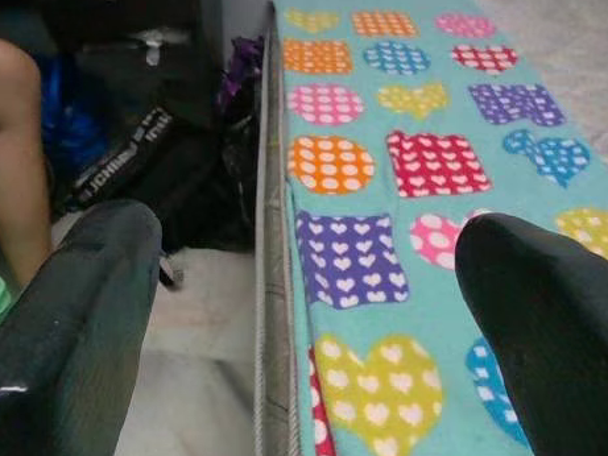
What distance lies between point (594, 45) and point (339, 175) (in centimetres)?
75.3

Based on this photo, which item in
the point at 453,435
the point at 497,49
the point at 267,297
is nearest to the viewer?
the point at 453,435

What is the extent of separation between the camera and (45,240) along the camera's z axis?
0.934 metres

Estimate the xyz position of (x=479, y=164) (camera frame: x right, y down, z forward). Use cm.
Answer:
(24.3, -9.0, 75.3)

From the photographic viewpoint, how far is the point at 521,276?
0.085 meters

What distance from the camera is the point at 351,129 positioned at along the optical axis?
809mm

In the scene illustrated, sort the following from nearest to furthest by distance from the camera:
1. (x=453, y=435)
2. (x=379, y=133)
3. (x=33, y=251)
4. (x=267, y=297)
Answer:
(x=453, y=435)
(x=267, y=297)
(x=379, y=133)
(x=33, y=251)

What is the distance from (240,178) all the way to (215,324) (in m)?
0.286

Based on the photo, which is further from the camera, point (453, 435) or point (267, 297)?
point (267, 297)

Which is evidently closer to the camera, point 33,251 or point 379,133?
point 379,133

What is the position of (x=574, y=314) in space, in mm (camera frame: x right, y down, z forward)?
(35, 11, 71)

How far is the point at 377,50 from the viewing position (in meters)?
1.029

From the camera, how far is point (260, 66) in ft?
4.048

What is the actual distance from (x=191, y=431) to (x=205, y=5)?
807mm

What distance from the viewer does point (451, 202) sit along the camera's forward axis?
68.7 cm

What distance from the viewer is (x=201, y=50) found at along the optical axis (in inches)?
42.44

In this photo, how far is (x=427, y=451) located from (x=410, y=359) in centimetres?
8.5

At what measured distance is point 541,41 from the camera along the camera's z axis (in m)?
1.121

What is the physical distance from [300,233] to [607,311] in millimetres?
557

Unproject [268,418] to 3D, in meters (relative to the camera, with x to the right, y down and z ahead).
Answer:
(-0.034, 0.176, 0.509)

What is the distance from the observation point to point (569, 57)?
1068 mm

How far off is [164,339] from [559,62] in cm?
92.9

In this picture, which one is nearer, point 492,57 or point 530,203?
point 530,203
